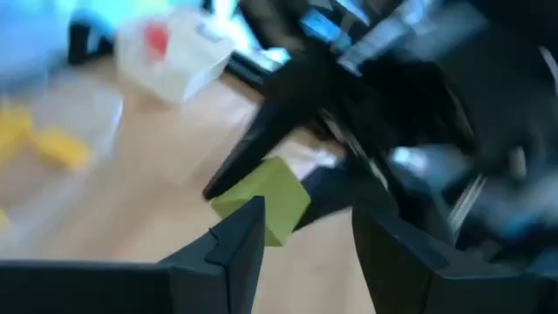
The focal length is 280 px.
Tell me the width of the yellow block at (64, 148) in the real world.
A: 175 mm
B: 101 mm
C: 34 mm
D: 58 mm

C

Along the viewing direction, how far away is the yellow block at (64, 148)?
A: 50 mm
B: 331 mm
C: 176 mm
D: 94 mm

B

